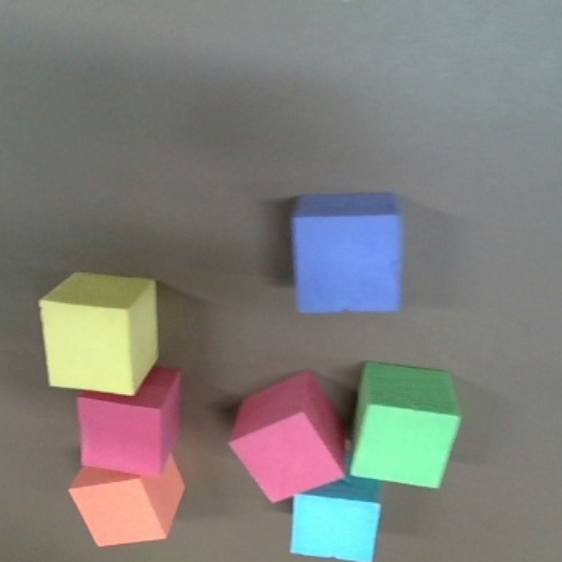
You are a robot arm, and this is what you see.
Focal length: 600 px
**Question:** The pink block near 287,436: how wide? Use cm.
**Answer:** 7.8 centimetres

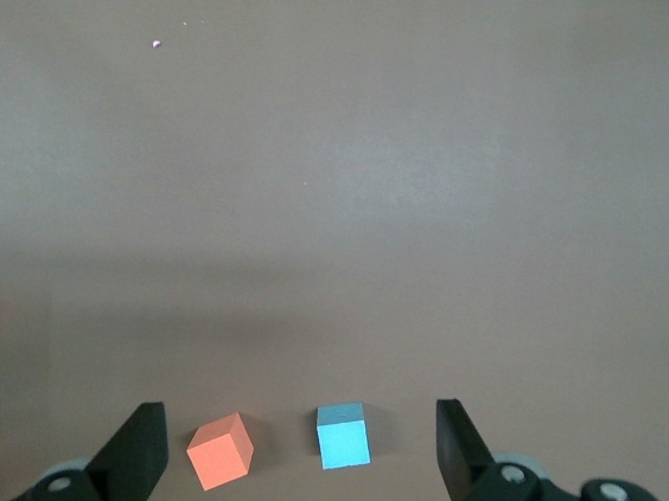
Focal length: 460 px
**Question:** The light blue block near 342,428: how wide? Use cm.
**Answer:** 5.9 centimetres

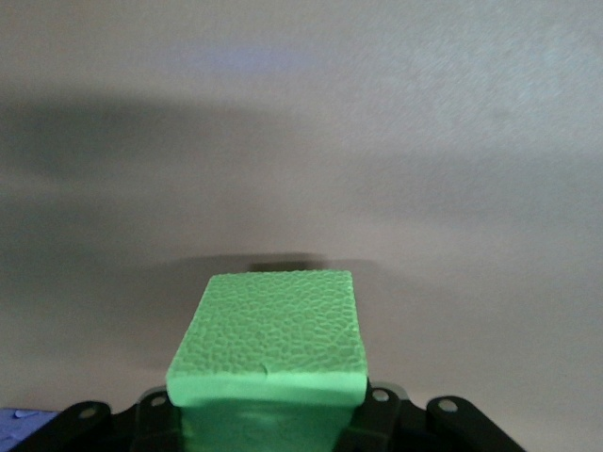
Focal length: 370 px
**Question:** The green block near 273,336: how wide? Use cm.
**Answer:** 5.6 centimetres

